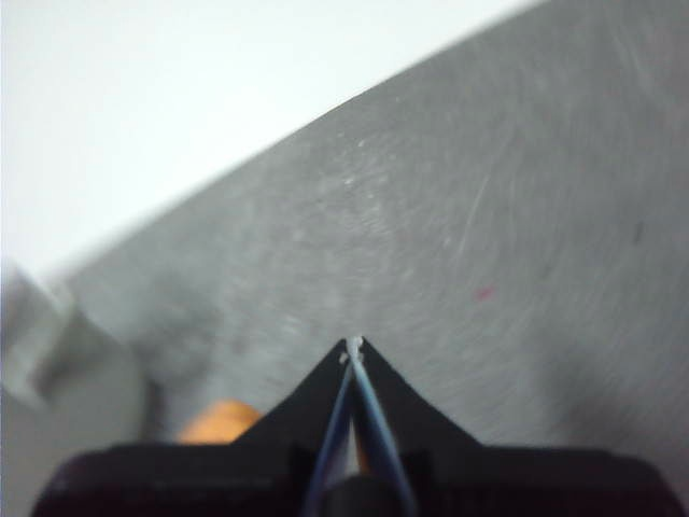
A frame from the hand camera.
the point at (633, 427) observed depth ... 19.5 centimetres
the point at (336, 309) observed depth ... 35.9 centimetres
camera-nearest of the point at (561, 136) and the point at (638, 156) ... The point at (638, 156)
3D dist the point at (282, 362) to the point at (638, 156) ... 27.2 centimetres
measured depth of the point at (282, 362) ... 34.7 centimetres
